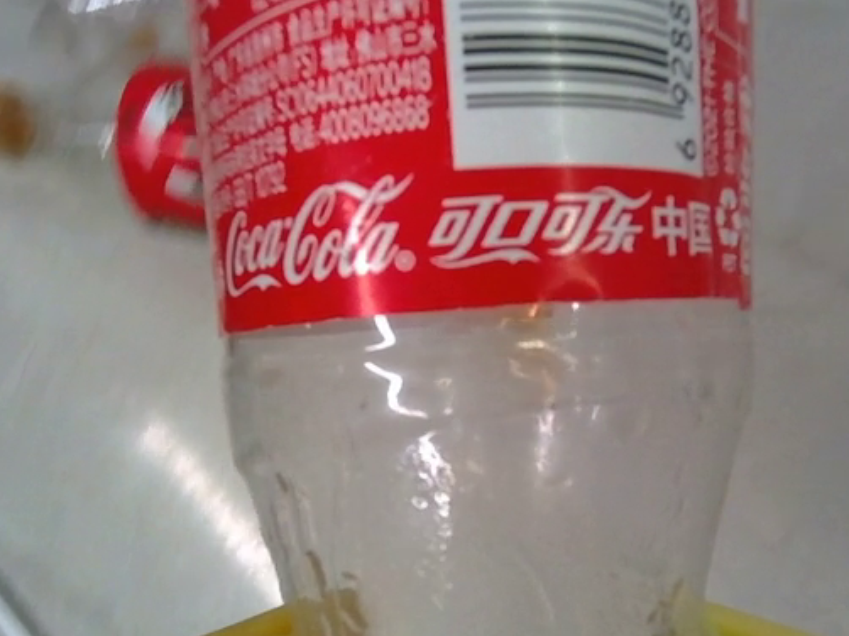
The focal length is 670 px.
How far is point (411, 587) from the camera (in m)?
0.061
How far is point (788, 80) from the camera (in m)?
0.295
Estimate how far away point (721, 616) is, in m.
0.083
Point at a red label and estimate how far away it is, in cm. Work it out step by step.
Pixel: (159, 166)
Opposite edges: (147, 65), (164, 218)
Apparent size = √((164 - 147)² + (218 - 65)²) = 154 px
Physical size ≈ 5.6 cm
Distance from the camera = focal length · physical size / apparent size = 670 · 5.6 / 154 = 24.4 cm
